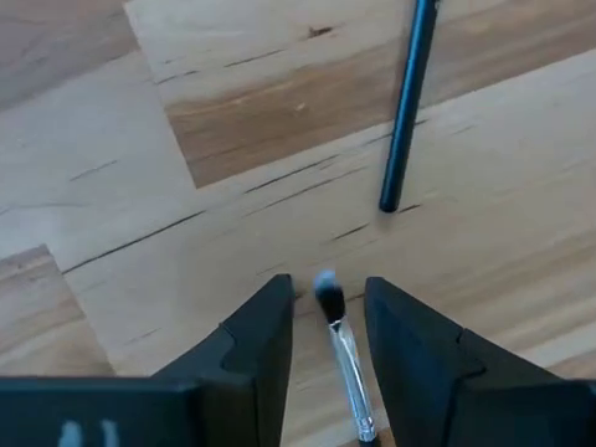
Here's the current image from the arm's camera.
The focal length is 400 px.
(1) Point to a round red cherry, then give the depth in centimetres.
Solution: not visible
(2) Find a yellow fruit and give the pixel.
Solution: no yellow fruit in view
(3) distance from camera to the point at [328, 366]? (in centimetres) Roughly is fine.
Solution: 11
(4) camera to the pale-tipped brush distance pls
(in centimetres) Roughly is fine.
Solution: 11
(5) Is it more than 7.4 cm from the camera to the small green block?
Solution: not in this picture
